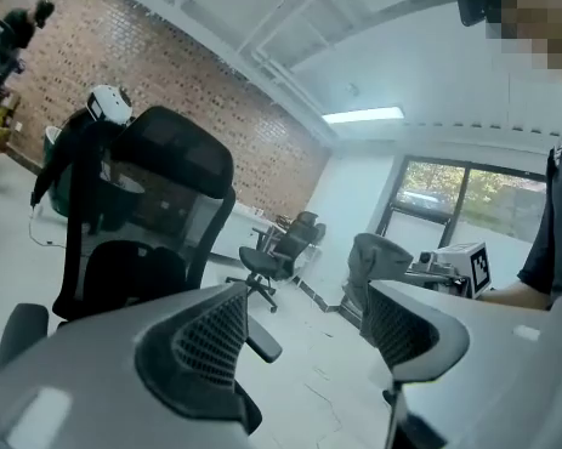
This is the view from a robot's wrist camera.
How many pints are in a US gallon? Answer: 8 pints
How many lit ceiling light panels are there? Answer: One
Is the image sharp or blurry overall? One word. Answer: Blurry
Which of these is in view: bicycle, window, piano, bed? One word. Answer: Window
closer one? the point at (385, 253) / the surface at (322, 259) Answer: The point at (385, 253)
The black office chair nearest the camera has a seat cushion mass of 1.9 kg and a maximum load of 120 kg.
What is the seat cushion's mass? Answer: 1.9 kg
